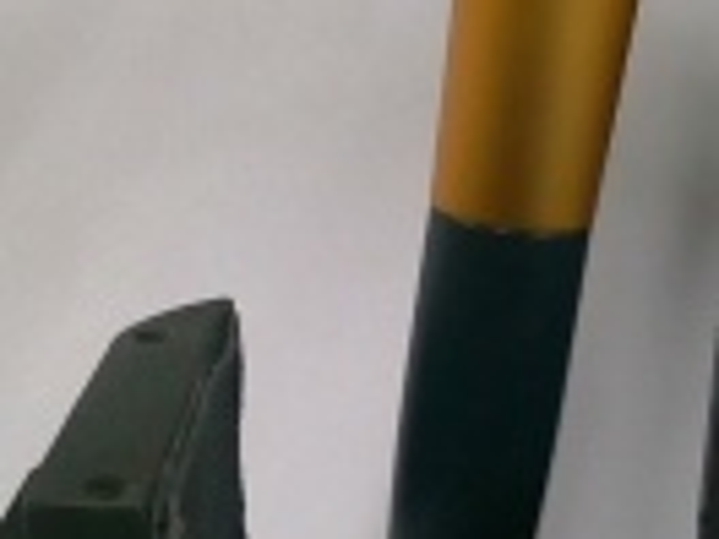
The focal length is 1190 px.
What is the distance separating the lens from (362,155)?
0.281 meters

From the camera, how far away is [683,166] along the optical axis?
1.011 feet

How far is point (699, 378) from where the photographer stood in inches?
10.34

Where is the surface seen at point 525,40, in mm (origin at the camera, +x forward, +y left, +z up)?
(85, -12, 16)

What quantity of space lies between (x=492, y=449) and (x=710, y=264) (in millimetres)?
207

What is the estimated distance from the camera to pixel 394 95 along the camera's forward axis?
0.974ft

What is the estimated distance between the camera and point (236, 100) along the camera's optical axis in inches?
11.08

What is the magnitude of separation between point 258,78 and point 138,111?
0.106 ft

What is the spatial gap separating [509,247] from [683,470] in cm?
17.1

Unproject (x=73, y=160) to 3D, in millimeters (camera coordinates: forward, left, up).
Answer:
(257, 61, 23)

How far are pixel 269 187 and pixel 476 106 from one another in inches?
7.18

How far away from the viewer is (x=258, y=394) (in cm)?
23.1

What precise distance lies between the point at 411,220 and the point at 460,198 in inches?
7.14

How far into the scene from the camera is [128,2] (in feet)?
0.962

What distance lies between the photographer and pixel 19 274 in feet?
0.769

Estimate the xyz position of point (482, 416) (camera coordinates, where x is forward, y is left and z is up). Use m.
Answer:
(0.094, -0.010, -0.012)

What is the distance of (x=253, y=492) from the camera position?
0.217m
